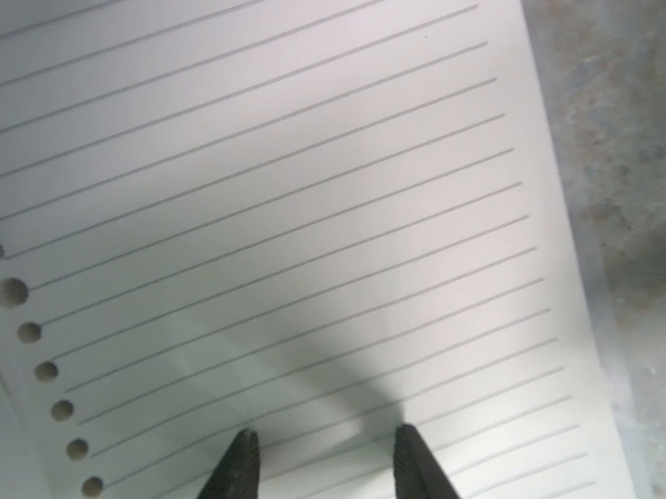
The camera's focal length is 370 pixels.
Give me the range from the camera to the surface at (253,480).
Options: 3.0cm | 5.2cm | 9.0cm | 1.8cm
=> 9.0cm
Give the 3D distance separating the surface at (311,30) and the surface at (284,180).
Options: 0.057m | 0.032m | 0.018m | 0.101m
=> 0.032m
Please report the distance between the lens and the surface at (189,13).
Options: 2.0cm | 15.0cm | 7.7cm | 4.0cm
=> 7.7cm
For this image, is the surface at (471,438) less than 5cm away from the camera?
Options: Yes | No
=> No
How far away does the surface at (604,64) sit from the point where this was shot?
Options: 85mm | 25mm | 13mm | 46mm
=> 85mm
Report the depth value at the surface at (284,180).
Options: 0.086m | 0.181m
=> 0.086m
